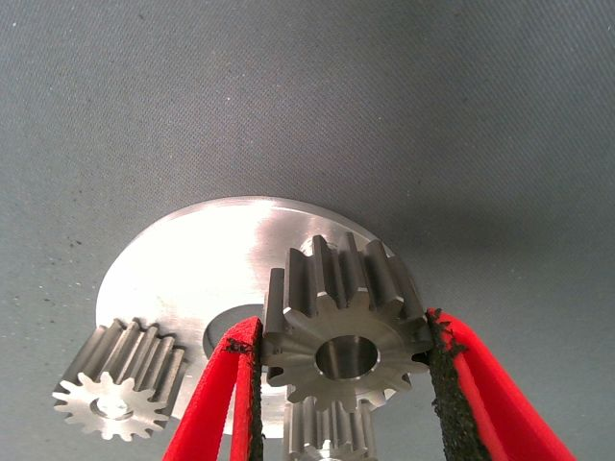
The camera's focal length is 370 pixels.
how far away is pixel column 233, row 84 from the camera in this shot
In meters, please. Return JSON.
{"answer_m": 0.110}
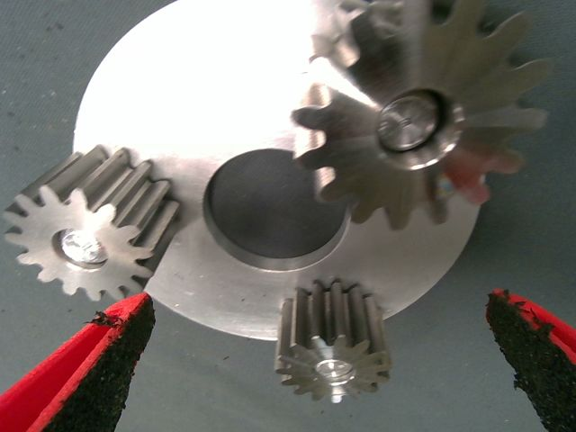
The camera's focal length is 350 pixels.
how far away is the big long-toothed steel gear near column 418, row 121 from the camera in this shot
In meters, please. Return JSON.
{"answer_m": 0.073}
